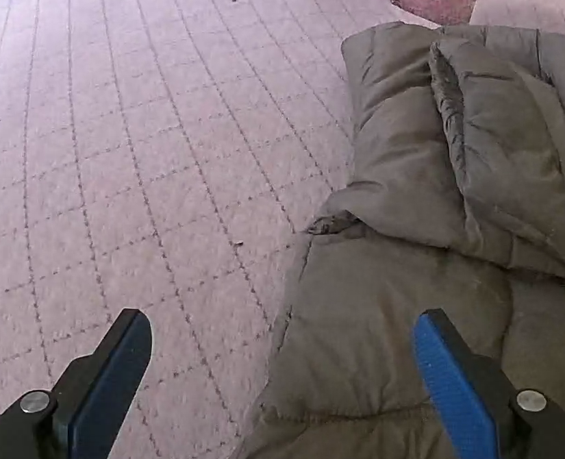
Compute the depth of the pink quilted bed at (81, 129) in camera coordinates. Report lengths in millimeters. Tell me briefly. In camera coordinates, the pink quilted bed at (81, 129) has a depth of 245mm.
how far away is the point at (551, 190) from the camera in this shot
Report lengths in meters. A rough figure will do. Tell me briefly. The point at (551, 190) is at a depth of 0.17m.
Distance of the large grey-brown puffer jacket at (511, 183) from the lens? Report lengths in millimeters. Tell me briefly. The depth of the large grey-brown puffer jacket at (511, 183) is 171mm.
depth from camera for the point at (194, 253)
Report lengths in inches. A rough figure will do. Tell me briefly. Along the camera's viewing axis, the point at (194, 253) is 8in out.
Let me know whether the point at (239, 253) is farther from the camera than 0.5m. no
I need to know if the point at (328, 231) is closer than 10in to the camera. yes
